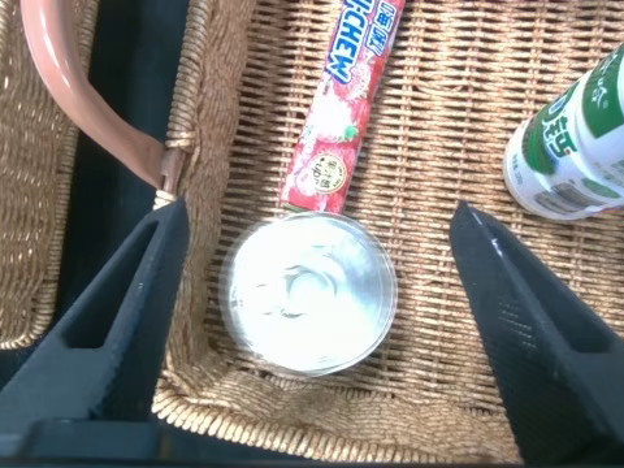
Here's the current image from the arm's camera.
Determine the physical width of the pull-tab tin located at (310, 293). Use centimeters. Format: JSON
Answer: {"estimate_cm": 7.2}
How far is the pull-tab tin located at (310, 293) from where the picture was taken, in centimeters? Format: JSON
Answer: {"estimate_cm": 17.7}
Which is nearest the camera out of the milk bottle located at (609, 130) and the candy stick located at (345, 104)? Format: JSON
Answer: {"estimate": "milk bottle"}
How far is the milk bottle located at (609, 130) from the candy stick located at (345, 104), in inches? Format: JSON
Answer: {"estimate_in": 4.2}
